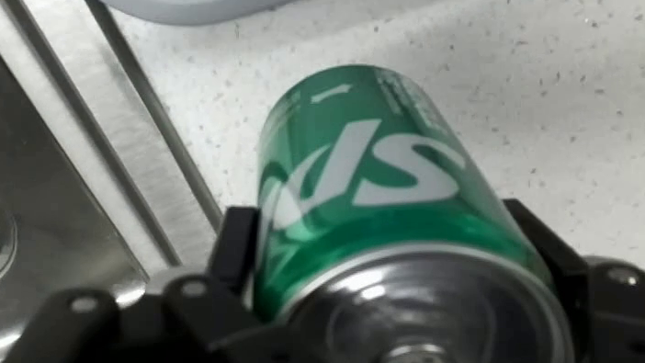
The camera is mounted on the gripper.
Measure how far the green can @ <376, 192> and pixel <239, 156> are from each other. 17.0 cm
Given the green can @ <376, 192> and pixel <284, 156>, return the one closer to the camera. The green can @ <376, 192>
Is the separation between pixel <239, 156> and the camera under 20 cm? No
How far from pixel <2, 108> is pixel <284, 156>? 31.5 cm
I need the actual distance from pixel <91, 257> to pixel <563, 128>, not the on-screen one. 33.0 cm
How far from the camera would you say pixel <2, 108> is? 40.8 cm
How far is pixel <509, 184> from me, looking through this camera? 32.1 cm
